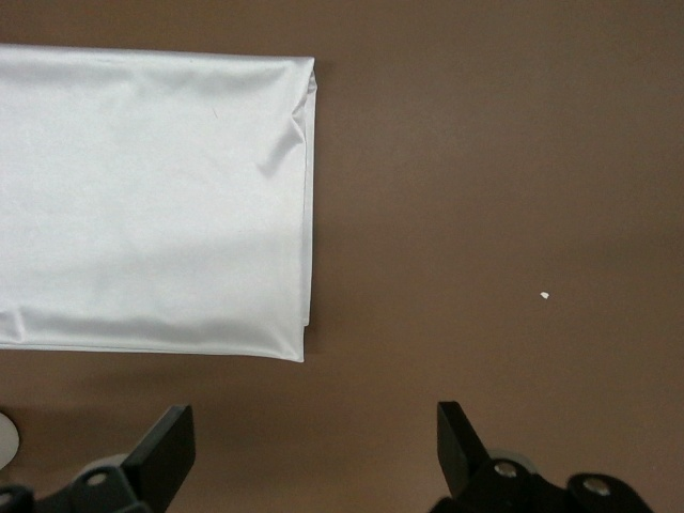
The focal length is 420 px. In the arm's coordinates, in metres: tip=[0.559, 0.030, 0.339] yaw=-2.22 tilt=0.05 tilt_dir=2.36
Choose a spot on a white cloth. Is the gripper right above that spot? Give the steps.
White cloth: pixel (157, 168)
Going straight down, the gripper lands at: (334, 260)
Error right in the image ≈ -0.202 m
Error up in the image ≈ 0.111 m
Image right, in the arm's axes = (cos(yaw), sin(yaw)) = (cos(-2.22), sin(-2.22)) = (-0.605, -0.797)
Image up, in the arm's axes = (-sin(yaw), cos(yaw)) = (0.797, -0.605)
Move = error right * image right + error up * image up = -0.202 * (-0.605, -0.797) + 0.111 * (0.797, -0.605) = (0.211, 0.094) m
New position = tip + move = (0.559, 0.030) + (0.211, 0.094) = (0.770, 0.124) m
Distance to move = sqrt(0.211^2 + 0.094^2) = 0.231 m
Lined up (within 0.02 m)? 0.231 >= 0.02, so no
